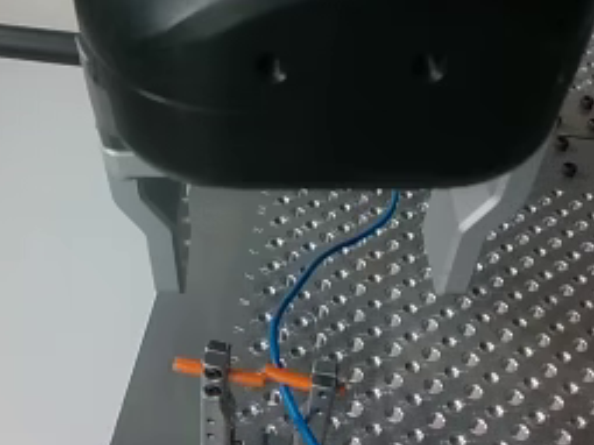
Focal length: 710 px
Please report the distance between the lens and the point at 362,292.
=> 41.0 cm.
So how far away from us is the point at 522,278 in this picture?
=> The depth is 42.5 cm.
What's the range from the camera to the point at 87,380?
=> Its depth is about 37.8 cm.
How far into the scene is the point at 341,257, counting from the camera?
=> I'd say 42.4 cm.
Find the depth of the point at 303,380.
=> It's 16.6 cm away.
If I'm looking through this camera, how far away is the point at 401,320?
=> Roughly 39.2 cm from the viewpoint.
